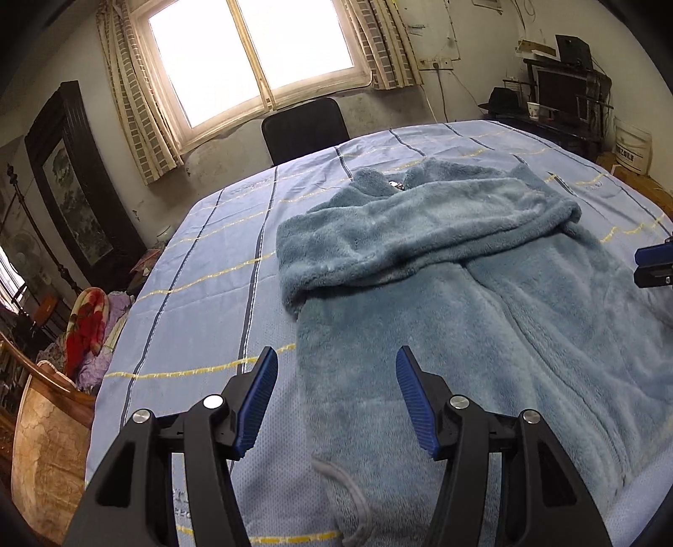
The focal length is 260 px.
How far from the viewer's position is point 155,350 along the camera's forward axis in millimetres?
255

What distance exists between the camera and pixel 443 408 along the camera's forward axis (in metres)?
0.07

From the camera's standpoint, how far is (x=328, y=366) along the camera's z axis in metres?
0.17

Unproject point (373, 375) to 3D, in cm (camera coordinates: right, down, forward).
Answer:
(2.3, 5.9, 16.1)

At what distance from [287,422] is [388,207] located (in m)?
0.23

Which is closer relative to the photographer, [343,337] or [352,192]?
[343,337]

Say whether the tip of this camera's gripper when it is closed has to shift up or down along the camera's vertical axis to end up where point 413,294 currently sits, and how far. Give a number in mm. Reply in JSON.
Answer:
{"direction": "up", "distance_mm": 28}

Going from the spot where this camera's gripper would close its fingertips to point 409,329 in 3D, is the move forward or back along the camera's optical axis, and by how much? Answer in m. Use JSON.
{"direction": "forward", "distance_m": 0.046}

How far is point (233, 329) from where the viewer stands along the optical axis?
248 mm

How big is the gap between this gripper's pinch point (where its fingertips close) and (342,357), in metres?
0.05

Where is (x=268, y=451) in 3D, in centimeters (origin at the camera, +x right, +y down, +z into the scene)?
(-4.9, 11.5, 14.9)

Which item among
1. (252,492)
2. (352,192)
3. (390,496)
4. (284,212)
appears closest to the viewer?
(390,496)

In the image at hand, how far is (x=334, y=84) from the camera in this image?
1.07 meters

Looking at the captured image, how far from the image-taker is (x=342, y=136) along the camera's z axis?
1233mm

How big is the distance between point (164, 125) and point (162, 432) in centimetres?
149.8

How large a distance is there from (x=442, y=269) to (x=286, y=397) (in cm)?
16.2

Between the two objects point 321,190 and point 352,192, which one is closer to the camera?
point 352,192

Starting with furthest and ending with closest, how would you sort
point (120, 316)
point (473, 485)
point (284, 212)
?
point (120, 316) → point (284, 212) → point (473, 485)

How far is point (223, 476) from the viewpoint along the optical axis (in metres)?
0.05

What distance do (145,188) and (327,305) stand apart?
5.468 ft

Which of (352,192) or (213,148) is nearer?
(352,192)

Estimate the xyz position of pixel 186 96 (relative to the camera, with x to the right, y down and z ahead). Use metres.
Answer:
(-0.880, -1.098, 1.002)

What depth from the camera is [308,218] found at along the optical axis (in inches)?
11.60

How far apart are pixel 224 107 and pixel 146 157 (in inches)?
20.18

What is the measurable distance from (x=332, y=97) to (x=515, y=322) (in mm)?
1438

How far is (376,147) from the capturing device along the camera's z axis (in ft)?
1.83

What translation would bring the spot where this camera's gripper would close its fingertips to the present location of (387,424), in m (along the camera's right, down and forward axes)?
(0.029, 0.045, 0.002)
